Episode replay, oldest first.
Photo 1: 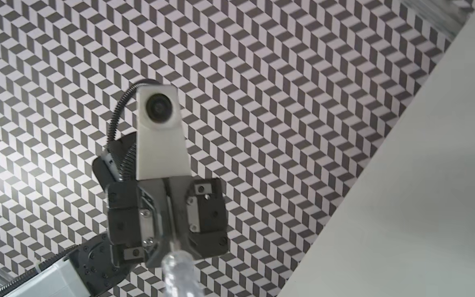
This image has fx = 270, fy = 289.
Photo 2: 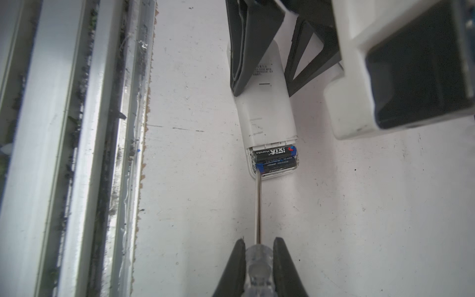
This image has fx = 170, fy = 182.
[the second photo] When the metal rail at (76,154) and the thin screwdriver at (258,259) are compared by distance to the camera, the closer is the thin screwdriver.
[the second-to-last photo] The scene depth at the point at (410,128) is 0.46 metres.
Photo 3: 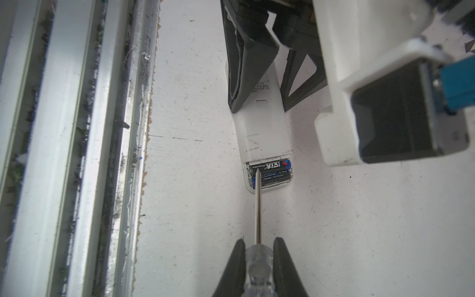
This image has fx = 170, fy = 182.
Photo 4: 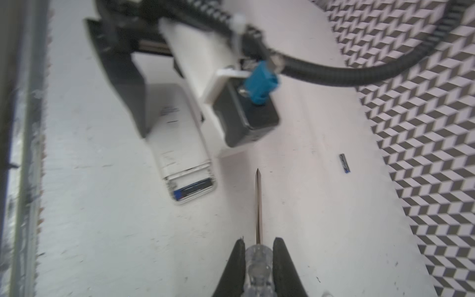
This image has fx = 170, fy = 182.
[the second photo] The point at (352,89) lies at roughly 0.07 metres from the camera.
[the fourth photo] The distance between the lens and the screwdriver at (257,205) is 0.23 metres.
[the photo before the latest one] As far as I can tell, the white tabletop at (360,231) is 0.21 metres from the camera.
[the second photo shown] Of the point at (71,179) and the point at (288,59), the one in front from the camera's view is the point at (71,179).
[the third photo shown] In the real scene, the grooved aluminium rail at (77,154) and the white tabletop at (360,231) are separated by 0.30 metres, point to point.
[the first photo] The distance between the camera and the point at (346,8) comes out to 0.63 metres.
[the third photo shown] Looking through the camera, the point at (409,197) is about 0.26 metres away.
